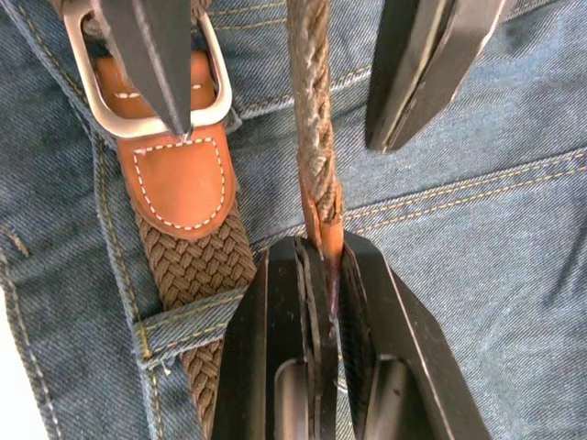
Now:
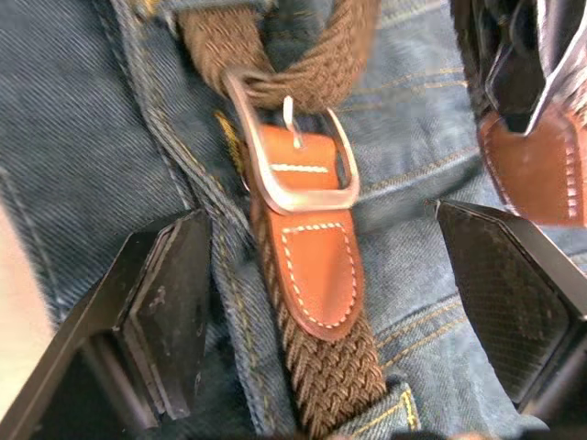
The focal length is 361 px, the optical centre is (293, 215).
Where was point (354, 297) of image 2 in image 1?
[221, 203]
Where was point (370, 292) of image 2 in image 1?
[256, 195]
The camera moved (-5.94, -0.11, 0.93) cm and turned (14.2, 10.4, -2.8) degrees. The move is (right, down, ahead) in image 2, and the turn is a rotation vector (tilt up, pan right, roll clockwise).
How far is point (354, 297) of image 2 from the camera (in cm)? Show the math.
In image 1: (221, 203)
Lens distortion: small
Corrected for the turn = (221, 203) rotated by (-14.2, -10.4, 2.8) degrees = (145, 290)
Disparity in x = 145 - 354 = -209 px
Pixels from centre = 145 - 293 = -148 px
Depth = (focal length × move right - pixels from centre × move ahead) / disparity = (361 × (-5.94) - (-148) × 0.93) / (-209) = (-2144.34 - (-137.64)) / (-209) = -2006.7 / (-209) = 9.6 cm
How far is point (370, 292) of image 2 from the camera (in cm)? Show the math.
In image 1: (256, 195)
Lens distortion: small
Corrected for the turn = (256, 195) rotated by (-14.2, -10.4, 2.8) degrees = (185, 283)
Disparity in x = 185 - 370 = -185 px
Pixels from centre = 185 - 293 = -108 px
Depth = (focal length × move right - pixels from centre × move ahead) / disparity = (361 × (-5.94) - (-108) × 0.93) / (-185) = (-2144.34 - (-100.44)) / (-185) = -2043.9 / (-185) = 11.0 cm
